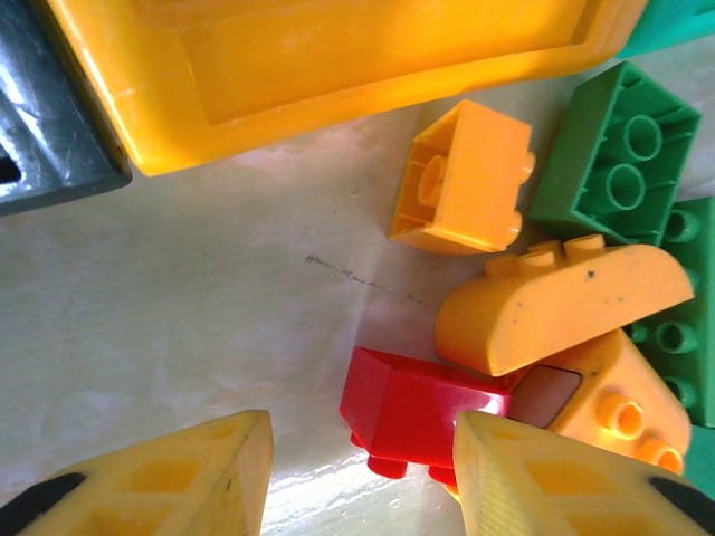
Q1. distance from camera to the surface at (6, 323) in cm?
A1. Estimated at 10.3 cm.

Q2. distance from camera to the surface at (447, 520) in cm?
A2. Estimated at 13.3 cm.

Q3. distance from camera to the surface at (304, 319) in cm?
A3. Estimated at 12.2 cm.

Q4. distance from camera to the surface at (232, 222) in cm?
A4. Estimated at 11.7 cm.

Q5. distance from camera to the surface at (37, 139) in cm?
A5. Estimated at 7.1 cm.

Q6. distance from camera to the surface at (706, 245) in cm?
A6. Estimated at 12.0 cm.

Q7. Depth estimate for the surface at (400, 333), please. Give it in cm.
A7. Approximately 12.9 cm.

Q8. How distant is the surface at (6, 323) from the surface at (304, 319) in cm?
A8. About 7.1 cm, straight-line.

